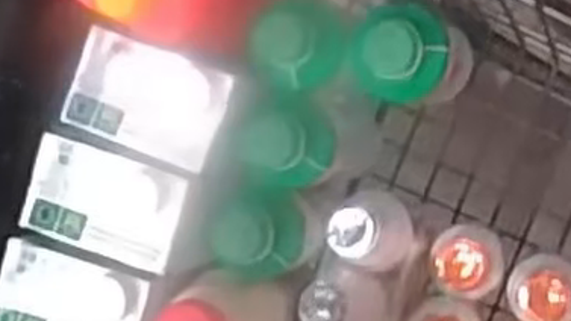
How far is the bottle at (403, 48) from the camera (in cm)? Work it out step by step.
Opposite edges: (349, 54), (472, 54)
True size ≈ 7.8 cm
Size in the image = 472 - 349 = 123 px
Focal length ≈ 1040 px
Distance = focal length × true size / size in the image = 1040 × 7.8 / 123 = 66.0 cm
